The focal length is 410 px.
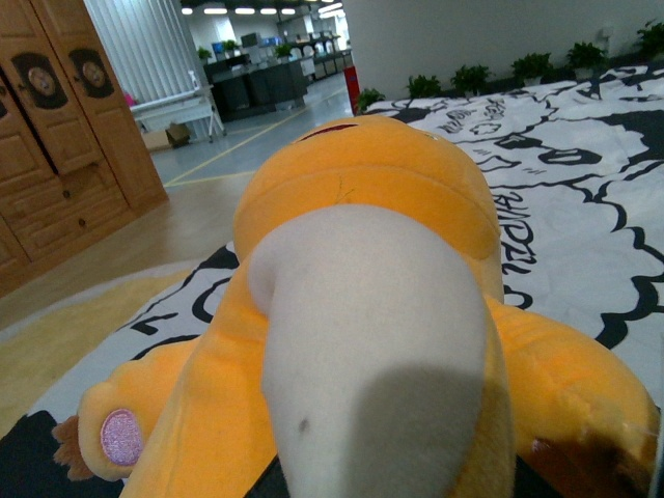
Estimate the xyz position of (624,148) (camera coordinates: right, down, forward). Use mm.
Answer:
(434, -156, 608)

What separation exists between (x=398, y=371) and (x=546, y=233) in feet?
1.436

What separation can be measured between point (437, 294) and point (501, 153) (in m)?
0.717

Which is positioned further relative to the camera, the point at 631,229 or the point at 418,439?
the point at 631,229

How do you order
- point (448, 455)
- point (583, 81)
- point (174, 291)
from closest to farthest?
1. point (448, 455)
2. point (174, 291)
3. point (583, 81)

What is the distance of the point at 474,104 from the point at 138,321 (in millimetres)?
990

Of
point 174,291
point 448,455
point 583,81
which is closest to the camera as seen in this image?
point 448,455

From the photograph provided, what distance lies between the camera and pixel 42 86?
2.560m

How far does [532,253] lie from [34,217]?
2.897 meters

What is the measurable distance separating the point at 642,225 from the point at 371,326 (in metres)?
0.449

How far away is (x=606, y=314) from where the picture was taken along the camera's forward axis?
318mm

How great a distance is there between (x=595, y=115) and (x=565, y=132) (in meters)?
0.092

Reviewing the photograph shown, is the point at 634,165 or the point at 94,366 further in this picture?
the point at 634,165

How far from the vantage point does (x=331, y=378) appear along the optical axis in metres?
0.087

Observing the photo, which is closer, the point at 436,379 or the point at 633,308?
the point at 436,379

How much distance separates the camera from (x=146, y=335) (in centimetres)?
41.2

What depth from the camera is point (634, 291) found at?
1.100ft

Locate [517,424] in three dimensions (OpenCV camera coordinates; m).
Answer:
(0.052, 0.048, 0.114)

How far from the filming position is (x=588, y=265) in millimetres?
381

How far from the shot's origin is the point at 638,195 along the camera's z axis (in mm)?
476

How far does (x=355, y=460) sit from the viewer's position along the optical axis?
0.077 meters

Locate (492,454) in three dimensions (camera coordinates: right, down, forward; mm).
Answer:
(32, 41, 83)

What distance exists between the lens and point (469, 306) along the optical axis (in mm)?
100
